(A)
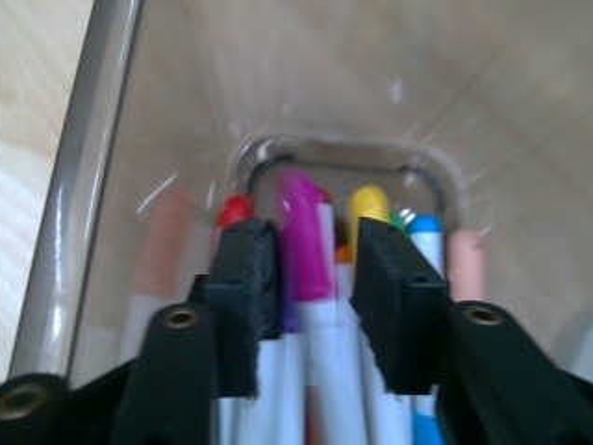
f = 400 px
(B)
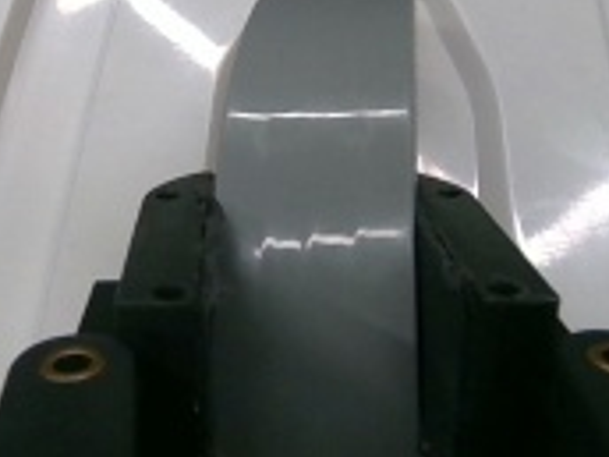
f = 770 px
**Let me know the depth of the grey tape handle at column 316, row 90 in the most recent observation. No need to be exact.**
9 centimeters.

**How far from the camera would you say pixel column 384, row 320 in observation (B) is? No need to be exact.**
8 centimeters.

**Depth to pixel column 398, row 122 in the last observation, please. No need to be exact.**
9 centimeters.

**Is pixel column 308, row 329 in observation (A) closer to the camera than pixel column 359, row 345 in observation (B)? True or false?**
False.

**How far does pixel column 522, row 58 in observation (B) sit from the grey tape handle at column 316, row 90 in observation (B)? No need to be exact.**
9 centimeters.

